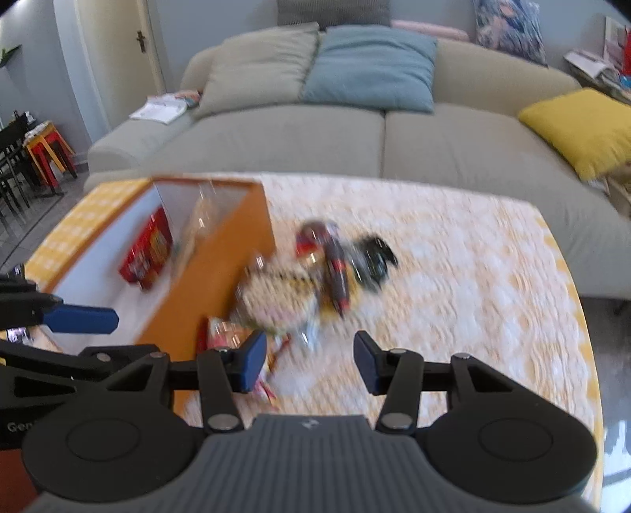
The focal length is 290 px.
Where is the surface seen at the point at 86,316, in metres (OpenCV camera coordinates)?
(-0.137, 0.030, 0.140)

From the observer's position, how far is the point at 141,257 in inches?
14.31

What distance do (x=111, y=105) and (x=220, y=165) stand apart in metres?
2.252

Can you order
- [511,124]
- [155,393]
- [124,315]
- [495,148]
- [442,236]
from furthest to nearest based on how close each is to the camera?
[511,124] > [495,148] > [442,236] > [124,315] > [155,393]

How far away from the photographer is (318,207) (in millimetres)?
506

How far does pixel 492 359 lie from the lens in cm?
28.5

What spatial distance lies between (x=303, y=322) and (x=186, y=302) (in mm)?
120

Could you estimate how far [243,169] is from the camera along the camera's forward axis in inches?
25.84

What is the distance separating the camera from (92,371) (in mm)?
98

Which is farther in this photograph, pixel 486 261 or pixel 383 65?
pixel 383 65

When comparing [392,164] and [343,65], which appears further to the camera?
[343,65]

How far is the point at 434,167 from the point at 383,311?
16.31 inches

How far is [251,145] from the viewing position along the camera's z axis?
73.2 centimetres

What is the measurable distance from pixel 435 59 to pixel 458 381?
1.212 meters

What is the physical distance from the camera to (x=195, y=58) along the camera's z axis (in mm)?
1128

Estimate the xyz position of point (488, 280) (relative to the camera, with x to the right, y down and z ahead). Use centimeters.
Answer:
(25.1, 2.0, 36.5)

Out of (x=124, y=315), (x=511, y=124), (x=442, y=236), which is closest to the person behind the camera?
(x=124, y=315)

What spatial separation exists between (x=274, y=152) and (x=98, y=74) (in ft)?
7.686

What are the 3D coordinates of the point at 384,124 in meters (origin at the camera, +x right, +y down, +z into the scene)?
(0.221, -0.423, 0.795)

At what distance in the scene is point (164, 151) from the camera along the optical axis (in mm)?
828

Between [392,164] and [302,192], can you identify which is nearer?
[302,192]

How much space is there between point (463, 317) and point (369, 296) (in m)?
0.125

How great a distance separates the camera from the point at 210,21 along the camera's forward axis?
42.40 inches
